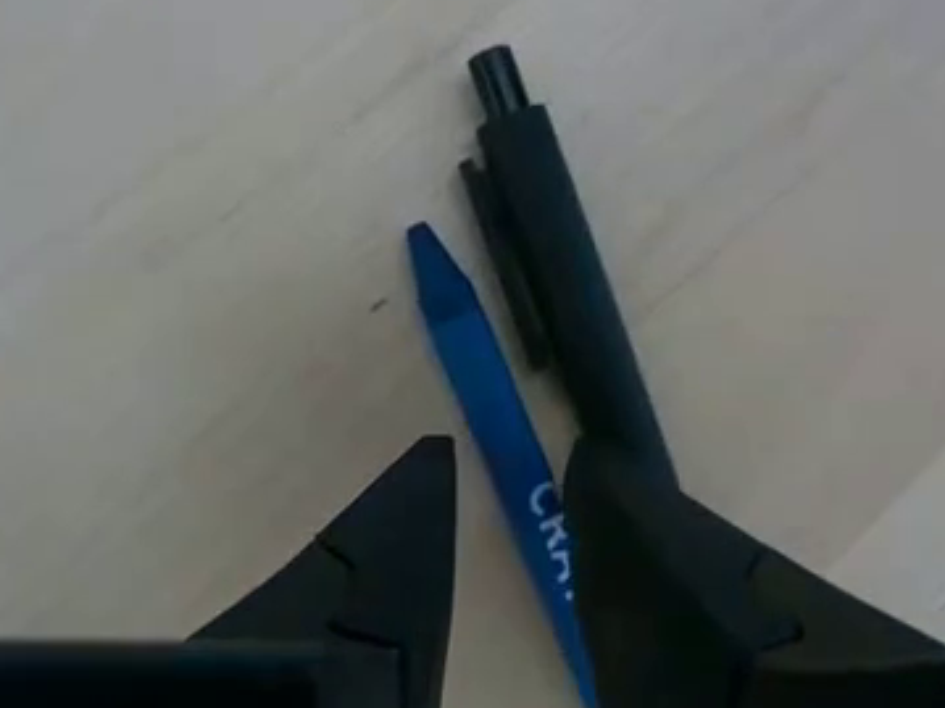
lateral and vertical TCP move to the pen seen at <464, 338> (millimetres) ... left by 6 and up by 17
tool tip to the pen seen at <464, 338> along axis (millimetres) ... 9
